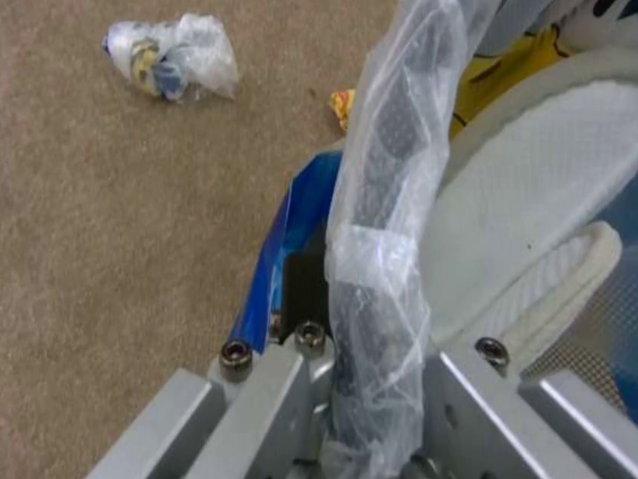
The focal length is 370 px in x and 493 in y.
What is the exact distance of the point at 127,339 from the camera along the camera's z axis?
14.33 inches

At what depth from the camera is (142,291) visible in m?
0.381

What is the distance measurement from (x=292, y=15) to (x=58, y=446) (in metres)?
0.485

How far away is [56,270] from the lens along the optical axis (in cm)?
36.7

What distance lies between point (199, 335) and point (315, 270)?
0.299 m

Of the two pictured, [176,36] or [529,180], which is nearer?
[529,180]

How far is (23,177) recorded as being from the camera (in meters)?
0.386

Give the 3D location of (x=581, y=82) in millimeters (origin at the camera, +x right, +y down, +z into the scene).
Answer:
(102, -46, 149)

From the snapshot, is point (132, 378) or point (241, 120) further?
point (241, 120)

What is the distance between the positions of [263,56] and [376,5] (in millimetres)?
200

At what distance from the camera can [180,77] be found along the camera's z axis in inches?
16.57

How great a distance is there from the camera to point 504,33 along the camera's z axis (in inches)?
5.61

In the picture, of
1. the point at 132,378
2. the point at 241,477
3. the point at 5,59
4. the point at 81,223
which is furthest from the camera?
the point at 5,59

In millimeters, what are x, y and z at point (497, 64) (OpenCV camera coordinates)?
(71, -53, 152)

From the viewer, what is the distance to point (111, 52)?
40.3cm

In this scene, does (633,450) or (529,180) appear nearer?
(633,450)

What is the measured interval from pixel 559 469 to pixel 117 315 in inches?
15.54

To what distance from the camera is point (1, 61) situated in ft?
1.374

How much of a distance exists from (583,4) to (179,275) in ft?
1.204

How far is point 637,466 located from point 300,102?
46.9 centimetres

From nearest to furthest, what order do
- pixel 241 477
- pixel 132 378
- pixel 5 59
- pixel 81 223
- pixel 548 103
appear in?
pixel 241 477 < pixel 548 103 < pixel 132 378 < pixel 81 223 < pixel 5 59

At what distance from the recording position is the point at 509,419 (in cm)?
7.2

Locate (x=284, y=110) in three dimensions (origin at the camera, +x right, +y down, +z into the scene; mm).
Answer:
(-46, -127, 486)
